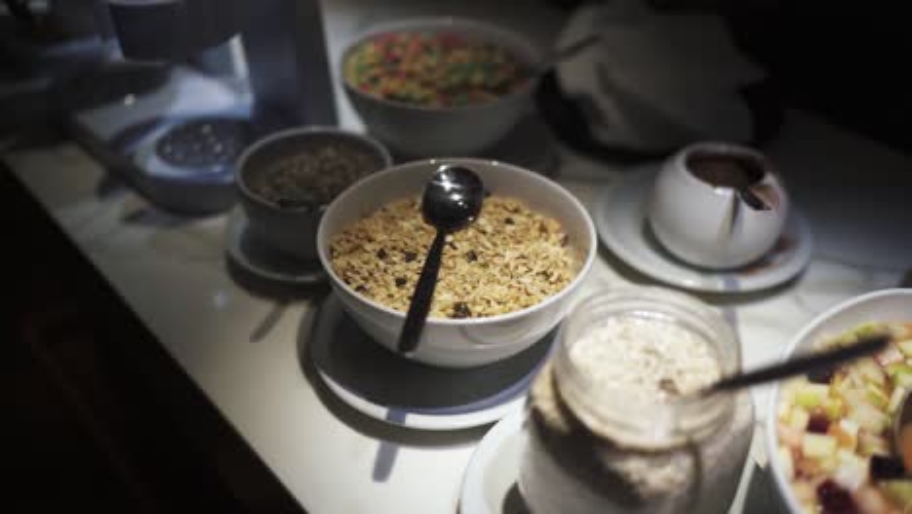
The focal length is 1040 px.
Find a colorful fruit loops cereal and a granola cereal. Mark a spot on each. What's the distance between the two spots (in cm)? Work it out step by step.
Colorful fruit loops cereal: at (433, 69), depth ≈ 108.8 cm
Granola cereal: at (468, 257), depth ≈ 83.0 cm
Gap across the image ≈ 20.1 cm
Depth gap = 108.8 - 83.0 = 25.8 cm
Total distance = √(gap across the image² + depth gap²) = √(20.1² + 25.8²) = 32.7 cm
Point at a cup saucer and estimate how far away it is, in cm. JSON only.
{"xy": [414, 378], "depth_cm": 81.5}
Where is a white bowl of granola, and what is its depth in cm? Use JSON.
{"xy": [476, 261], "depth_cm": 82.7}
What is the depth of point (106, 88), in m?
1.178
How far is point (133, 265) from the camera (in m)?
0.963
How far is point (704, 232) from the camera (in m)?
0.884
